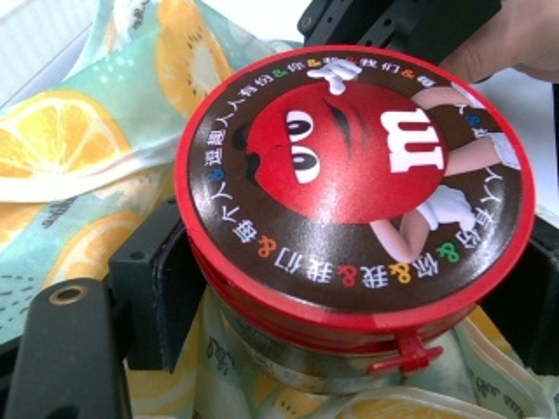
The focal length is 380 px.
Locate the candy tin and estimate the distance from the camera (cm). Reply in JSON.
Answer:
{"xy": [348, 187], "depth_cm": 6.8}

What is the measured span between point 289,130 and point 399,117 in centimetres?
2.3

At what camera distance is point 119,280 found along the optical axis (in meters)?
0.073

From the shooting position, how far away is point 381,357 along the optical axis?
67 millimetres

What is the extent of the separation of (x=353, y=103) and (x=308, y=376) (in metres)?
0.059

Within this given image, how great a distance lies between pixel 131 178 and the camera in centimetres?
11.7

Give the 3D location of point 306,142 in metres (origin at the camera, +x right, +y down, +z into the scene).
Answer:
(0.005, -0.013, 0.074)

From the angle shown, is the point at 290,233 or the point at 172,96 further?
the point at 172,96

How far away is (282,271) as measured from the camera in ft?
0.200

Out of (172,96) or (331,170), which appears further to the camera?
(172,96)

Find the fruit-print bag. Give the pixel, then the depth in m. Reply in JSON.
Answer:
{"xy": [21, 164], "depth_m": 0.114}

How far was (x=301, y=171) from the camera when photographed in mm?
70

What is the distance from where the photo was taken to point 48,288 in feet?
0.231

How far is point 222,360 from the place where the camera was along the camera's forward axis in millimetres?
112

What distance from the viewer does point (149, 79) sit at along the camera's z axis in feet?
0.406

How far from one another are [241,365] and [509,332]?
0.076 metres

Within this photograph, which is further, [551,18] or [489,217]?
[551,18]

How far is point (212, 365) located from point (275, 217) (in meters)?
0.065

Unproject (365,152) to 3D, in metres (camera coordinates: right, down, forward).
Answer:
(0.017, -0.011, 0.072)
